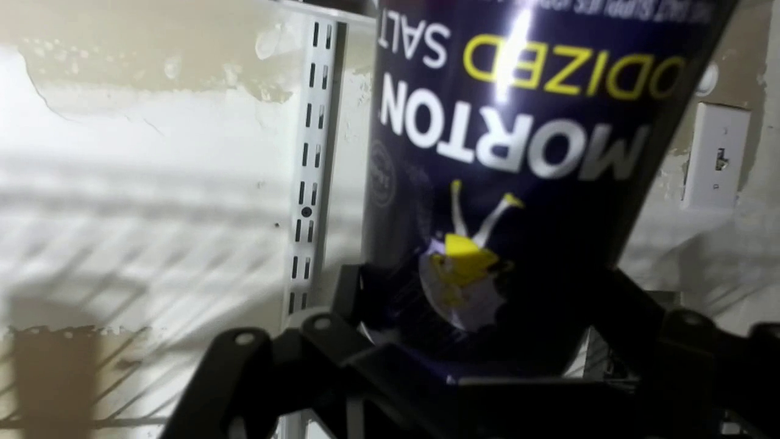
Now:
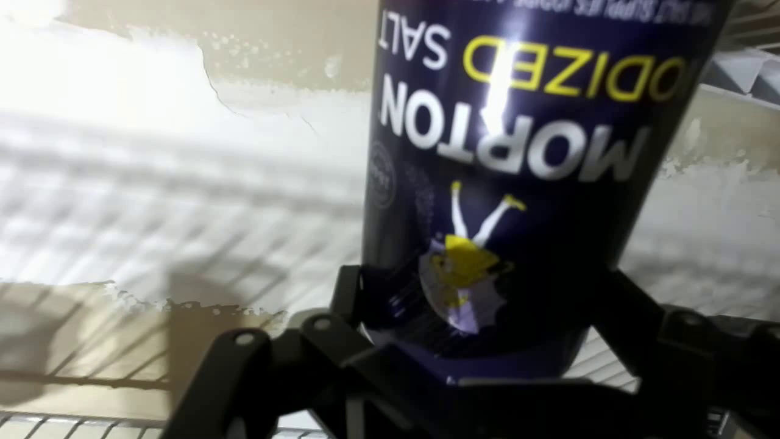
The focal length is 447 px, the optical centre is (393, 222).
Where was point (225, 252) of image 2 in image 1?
[72, 268]
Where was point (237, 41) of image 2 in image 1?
[63, 46]
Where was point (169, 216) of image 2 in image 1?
[3, 234]
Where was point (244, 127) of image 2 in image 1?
[80, 134]
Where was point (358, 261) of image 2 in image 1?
[224, 266]
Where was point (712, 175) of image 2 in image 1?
hidden
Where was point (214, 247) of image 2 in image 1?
[58, 265]
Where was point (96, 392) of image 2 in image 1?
out of view
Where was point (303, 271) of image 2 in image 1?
[164, 282]
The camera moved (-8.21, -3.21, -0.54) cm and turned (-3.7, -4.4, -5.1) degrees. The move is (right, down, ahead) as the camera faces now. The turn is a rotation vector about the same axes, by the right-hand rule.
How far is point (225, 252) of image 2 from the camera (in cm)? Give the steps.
In image 1: (72, 268)
Lens distortion: small
Corrected for the turn = (72, 268) rotated by (3.7, 4.4, 5.1) degrees = (121, 212)
Parallax in x = 121 - 225 = -104 px
Pixels from centre = 121 - 393 = -272 px
Depth = (focal length · move right - pixels from centre · move ahead) / parallax = (447 · (-8.21) - (-272) · (-0.54)) / (-104) = (-3669.87 - 146.88) / (-104) = -3816.75 / (-104) = 36.7 cm
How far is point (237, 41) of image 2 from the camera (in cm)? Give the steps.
In image 1: (63, 46)
Lens distortion: small
Corrected for the turn = (63, 46) rotated by (3.7, 4.4, 5.1) degrees = (122, -5)
Parallax in x = 122 - 237 = -115 px
Pixels from centre = 122 - 393 = -271 px
Depth = (focal length · move right - pixels from centre · move ahead) / parallax = (447 · (-8.21) - (-271) · (-0.54)) / (-115) = (-3669.87 - 146.34) / (-115) = -3816.21 / (-115) = 33.2 cm
